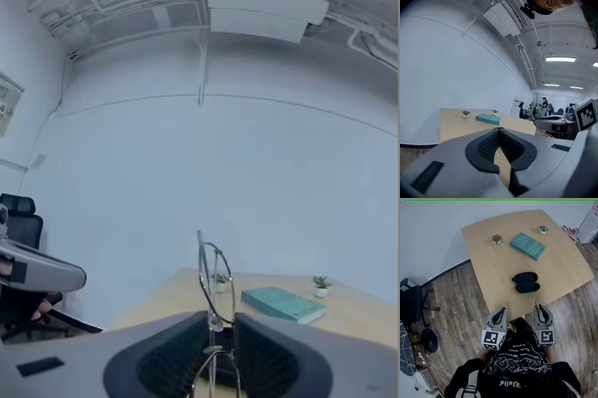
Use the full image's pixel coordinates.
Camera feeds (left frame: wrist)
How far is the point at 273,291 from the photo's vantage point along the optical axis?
545mm

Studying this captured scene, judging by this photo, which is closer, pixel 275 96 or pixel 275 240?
pixel 275 240

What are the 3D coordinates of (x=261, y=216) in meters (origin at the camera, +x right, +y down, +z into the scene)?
(0.440, 0.116, 1.137)

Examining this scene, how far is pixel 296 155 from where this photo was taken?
1197 mm

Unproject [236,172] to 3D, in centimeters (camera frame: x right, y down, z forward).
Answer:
(27.3, -19.9, 123.1)

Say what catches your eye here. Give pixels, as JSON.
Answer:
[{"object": "glasses", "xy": [214, 332]}]

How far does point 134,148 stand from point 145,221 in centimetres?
61.9

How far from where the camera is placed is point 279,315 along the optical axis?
1.240ft

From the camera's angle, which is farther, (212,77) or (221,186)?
(212,77)

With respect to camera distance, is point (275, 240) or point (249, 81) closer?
point (275, 240)

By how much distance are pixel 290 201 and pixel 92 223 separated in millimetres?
1596

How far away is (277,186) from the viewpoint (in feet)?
3.829

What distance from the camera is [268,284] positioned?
0.773 m

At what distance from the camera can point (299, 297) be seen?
47.7cm

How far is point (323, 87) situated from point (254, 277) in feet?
6.217

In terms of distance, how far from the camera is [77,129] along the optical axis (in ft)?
5.221

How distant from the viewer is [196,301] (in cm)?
51.6

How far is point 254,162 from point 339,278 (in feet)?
3.720
